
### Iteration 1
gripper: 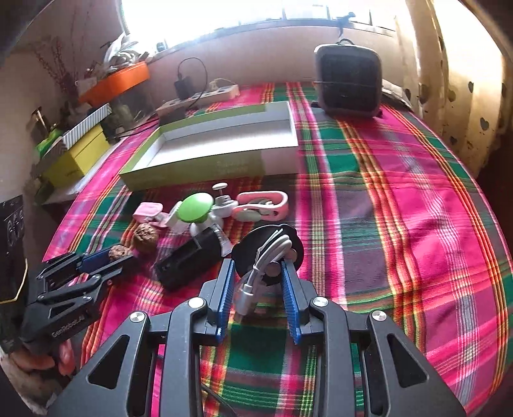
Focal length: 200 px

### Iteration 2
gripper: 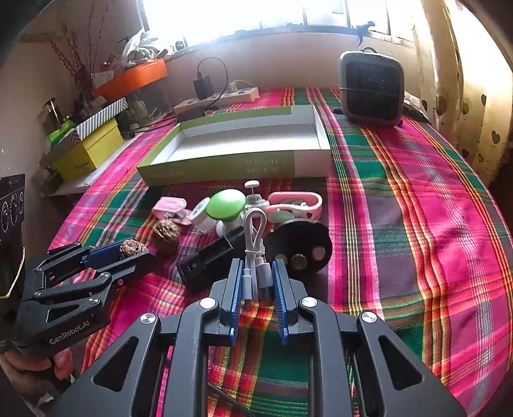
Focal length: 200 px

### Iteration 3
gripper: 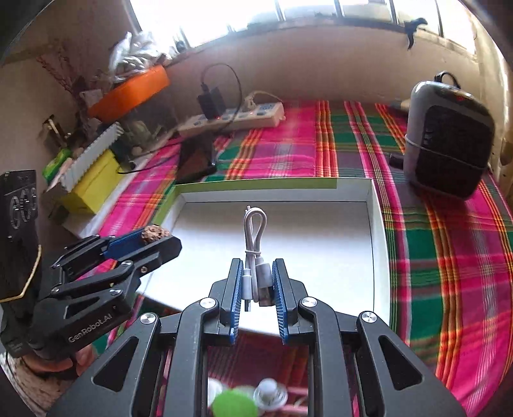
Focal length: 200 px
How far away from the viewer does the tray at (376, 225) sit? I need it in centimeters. 15.2 cm from the camera.
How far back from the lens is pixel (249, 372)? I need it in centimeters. Looks like 12.4 cm.
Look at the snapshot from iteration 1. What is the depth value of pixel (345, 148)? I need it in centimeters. Maybe 22.8 cm.
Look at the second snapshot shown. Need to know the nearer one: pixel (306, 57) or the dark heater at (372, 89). The dark heater at (372, 89) is in front.
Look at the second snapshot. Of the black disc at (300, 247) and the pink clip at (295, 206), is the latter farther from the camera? Yes
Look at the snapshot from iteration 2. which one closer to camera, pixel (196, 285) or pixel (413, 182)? It looks like pixel (196, 285) is nearer.
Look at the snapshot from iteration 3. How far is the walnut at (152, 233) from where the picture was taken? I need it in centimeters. Close to 14.8 cm.
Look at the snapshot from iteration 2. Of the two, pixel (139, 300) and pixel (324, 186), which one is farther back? Pixel (324, 186).
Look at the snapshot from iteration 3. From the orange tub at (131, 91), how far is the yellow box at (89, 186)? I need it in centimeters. Best guess: 25.5 cm.
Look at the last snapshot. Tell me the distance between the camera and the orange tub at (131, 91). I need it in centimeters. The camera is 35.0 cm from the orange tub at (131, 91).
